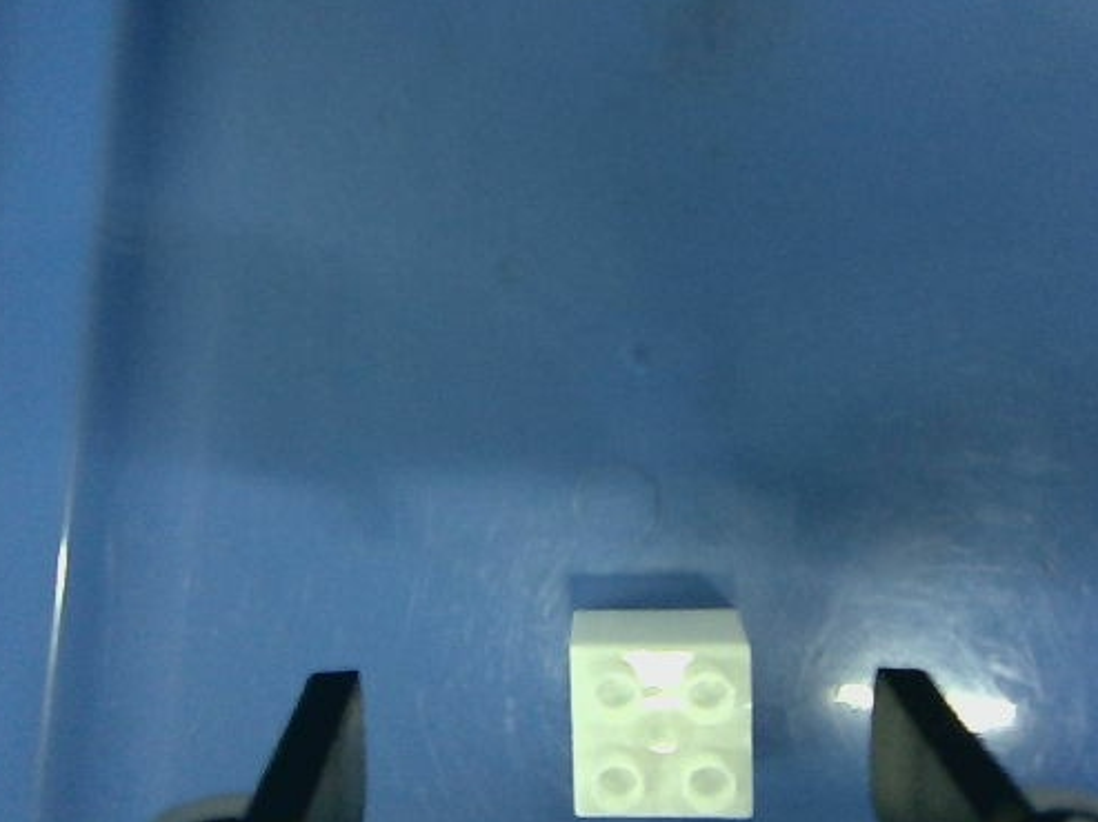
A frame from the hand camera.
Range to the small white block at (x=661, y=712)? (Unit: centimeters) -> I'd say 18.8 centimeters.
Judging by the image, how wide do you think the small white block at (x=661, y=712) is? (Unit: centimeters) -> Close to 3.3 centimeters.
